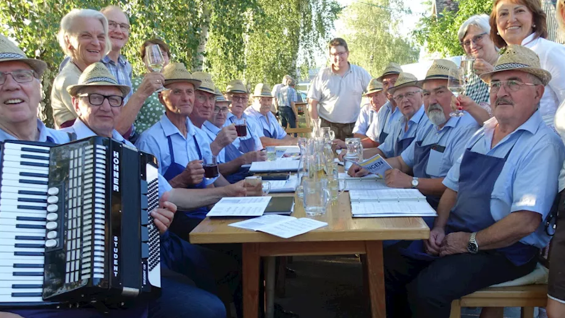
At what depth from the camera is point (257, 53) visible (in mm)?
14572

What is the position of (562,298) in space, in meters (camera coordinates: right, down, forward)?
(1.21, 0.60, 2.12)

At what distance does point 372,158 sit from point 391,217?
1259 millimetres

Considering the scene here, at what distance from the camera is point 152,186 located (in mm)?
2161

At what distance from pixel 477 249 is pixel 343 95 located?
5015 mm

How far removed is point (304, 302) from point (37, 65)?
8.24ft

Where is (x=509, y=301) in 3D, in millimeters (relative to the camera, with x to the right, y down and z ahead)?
(1087, 680, 2365)

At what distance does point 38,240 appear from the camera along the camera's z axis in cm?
175

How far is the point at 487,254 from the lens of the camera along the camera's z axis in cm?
243

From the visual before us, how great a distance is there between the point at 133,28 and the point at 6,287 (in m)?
5.01

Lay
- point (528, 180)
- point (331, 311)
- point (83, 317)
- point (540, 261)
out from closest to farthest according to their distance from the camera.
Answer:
point (83, 317)
point (528, 180)
point (540, 261)
point (331, 311)

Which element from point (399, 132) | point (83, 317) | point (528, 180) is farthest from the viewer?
point (399, 132)

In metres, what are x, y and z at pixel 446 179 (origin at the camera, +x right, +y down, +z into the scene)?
(0.95, 0.12, 2.91)

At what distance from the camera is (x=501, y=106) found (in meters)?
2.50

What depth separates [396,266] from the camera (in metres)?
2.94

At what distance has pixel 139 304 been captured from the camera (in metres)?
1.98

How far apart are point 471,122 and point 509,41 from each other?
59 cm

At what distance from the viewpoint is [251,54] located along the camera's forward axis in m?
14.6

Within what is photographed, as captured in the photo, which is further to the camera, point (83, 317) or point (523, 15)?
point (523, 15)

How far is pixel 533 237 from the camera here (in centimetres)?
243

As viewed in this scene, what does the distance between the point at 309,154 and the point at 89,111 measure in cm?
117

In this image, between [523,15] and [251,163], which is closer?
[523,15]
